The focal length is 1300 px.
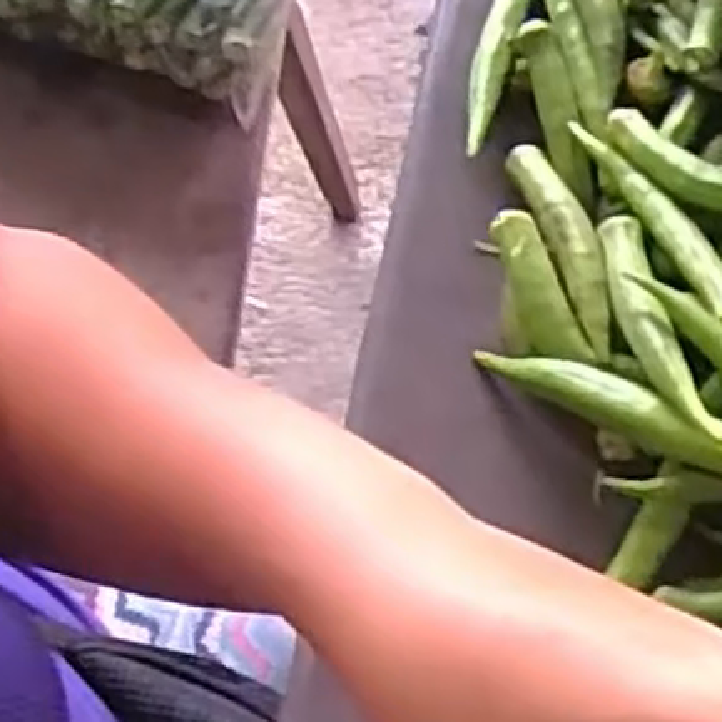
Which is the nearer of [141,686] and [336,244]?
[141,686]

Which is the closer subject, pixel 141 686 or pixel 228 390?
pixel 228 390

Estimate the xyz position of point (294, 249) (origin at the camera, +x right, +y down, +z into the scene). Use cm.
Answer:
(-7.1, -12.0, 139.4)

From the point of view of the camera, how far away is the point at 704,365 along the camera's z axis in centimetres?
48.4

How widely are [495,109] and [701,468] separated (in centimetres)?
18.9

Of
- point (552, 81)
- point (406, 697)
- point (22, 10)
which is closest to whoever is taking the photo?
point (406, 697)

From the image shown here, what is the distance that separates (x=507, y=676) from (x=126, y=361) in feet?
0.500

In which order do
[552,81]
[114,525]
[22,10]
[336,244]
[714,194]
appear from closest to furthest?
1. [114,525]
2. [714,194]
3. [552,81]
4. [22,10]
5. [336,244]

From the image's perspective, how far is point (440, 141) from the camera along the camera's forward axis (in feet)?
1.884

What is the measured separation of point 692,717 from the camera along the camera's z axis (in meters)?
0.254

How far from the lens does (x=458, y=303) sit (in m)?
0.533

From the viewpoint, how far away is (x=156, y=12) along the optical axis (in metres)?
0.838

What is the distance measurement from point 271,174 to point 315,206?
0.188 ft

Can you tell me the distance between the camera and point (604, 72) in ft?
1.832

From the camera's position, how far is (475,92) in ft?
1.830

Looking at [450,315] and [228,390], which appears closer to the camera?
[228,390]

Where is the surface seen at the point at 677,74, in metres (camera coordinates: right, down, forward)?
(0.135, -0.122, 0.544)

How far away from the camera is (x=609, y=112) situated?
542mm

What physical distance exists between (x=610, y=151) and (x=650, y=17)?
7.8 cm

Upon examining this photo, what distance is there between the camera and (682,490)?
1.570 ft

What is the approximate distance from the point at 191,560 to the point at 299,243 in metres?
1.069

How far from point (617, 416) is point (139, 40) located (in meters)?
0.487

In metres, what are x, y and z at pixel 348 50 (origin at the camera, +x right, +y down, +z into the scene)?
(-0.015, -0.361, 1.490)
